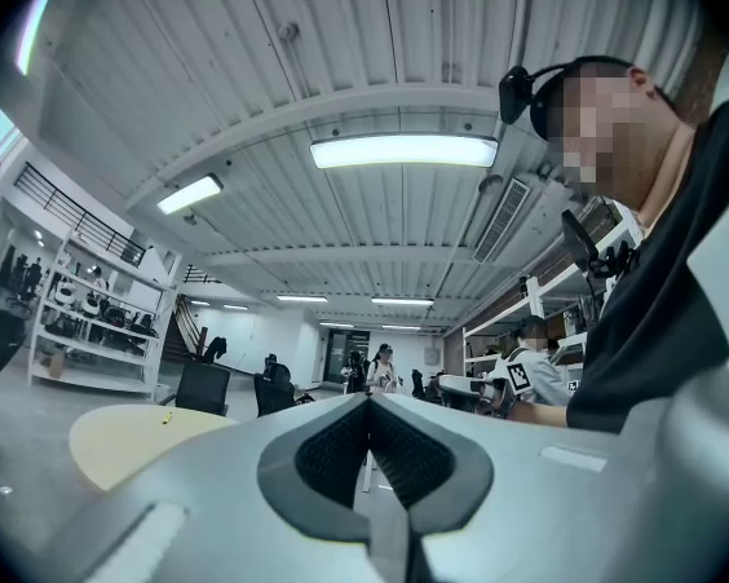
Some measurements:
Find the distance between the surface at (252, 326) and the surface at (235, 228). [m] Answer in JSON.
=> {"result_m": 3.485}
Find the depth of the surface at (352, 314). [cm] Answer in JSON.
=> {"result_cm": 525.8}
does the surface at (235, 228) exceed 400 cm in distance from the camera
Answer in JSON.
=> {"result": false}
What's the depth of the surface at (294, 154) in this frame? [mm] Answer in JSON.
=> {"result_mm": 1508}
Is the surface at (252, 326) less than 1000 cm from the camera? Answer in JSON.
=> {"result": true}
